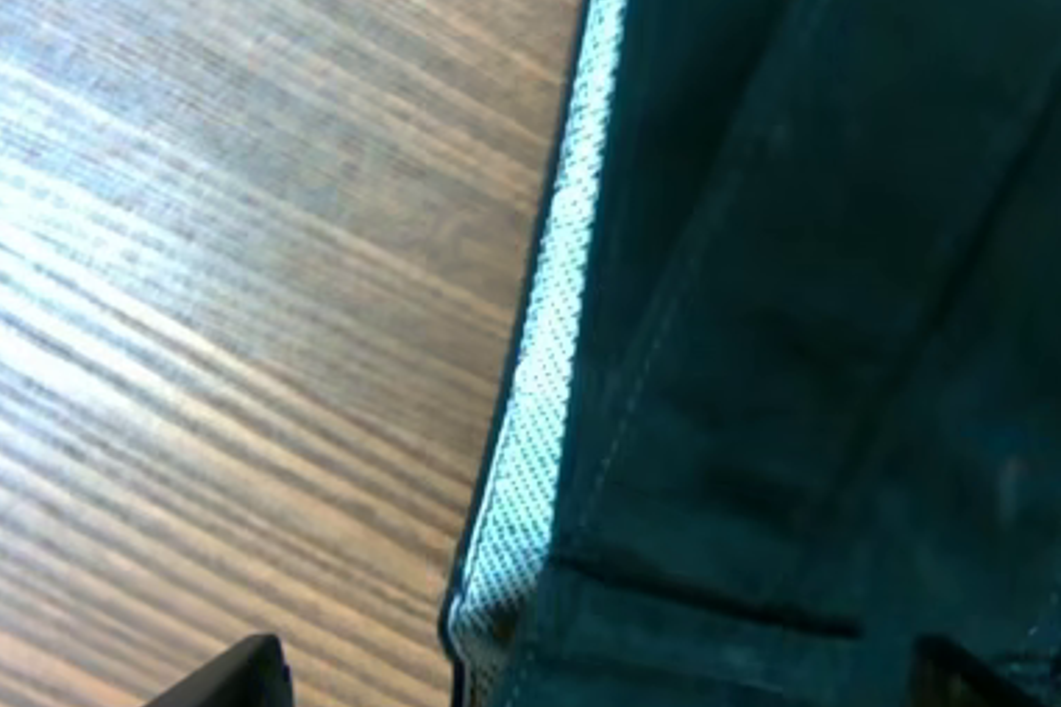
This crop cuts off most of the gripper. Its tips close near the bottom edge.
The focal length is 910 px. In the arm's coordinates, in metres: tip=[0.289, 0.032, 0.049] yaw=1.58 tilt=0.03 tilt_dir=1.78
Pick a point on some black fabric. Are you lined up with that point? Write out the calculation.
Black fabric: pixel (1034, 377)
Spot straight below the gripper: (591, 427)
Error right in the image ≈ 0.071 m
Error up in the image ≈ 0.007 m
Image right, in the arm's axes = (cos(yaw), sin(yaw)) = (cos(1.58), sin(1.58)) = (-0.009, 1.000)
Image up, in the arm's axes = (-sin(yaw), cos(yaw)) = (-1.000, -0.009)
Move = error right * image right + error up * image up = 0.071 * (-0.009, 1.000) + 0.007 * (-1.000, -0.009) = (-0.008, 0.071) m
New position = tip + move = (0.289, 0.032) + (-0.008, 0.071) = (0.281, 0.103) m
Distance to move = sqrt((-0.008)^2 + 0.071^2) = 0.071 m
Lined up (within 0.02 m)? 0.071 >= 0.02, so no
